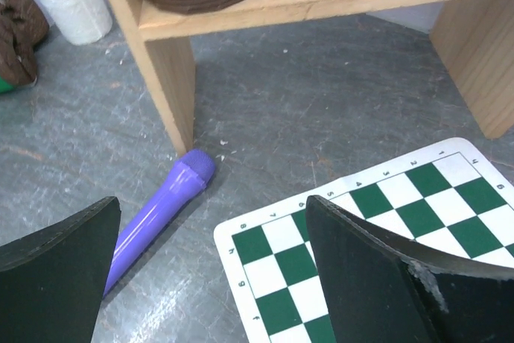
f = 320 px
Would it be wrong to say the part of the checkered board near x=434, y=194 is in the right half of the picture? No
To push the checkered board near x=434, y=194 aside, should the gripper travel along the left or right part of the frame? Right
